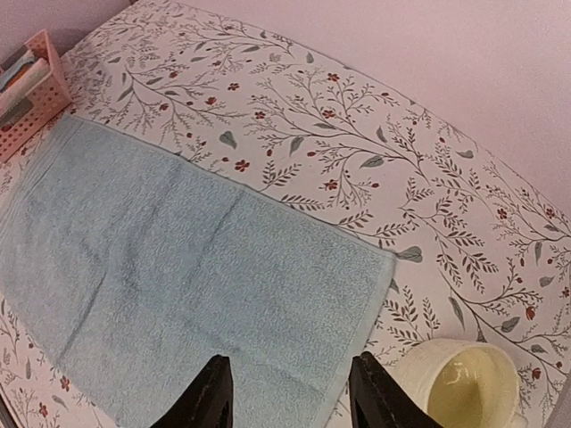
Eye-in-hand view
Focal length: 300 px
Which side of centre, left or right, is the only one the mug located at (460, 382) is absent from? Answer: left
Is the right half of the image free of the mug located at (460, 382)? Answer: no
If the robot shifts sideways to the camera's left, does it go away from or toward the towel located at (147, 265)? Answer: toward
